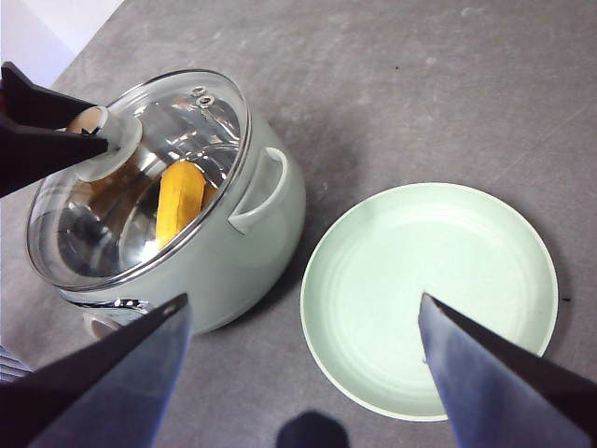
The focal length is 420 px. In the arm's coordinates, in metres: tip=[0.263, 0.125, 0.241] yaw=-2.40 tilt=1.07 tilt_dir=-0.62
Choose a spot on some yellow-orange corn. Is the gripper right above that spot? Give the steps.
Yellow-orange corn: pixel (180, 201)
Where the gripper would land: (414, 443)
Gap right in the image ≈ -0.185 m
Gap up in the image ≈ 0.211 m
Image right, in the arm's axes = (cos(yaw), sin(yaw)) = (cos(-2.40), sin(-2.40)) = (-0.737, -0.675)
Image up, in the arm's axes = (-sin(yaw), cos(yaw)) = (0.675, -0.737)
Move = gap right * image right + gap up * image up = -0.185 * (-0.737, -0.675) + 0.211 * (0.675, -0.737) = (0.279, -0.031) m
Goal = tip + move = (0.263, 0.125) + (0.279, -0.031) = (0.542, 0.094) m
Distance to move = sqrt(0.279^2 + (-0.031)^2) = 0.281 m
Lined up (within 0.02 m)? 0.281 >= 0.02, so no
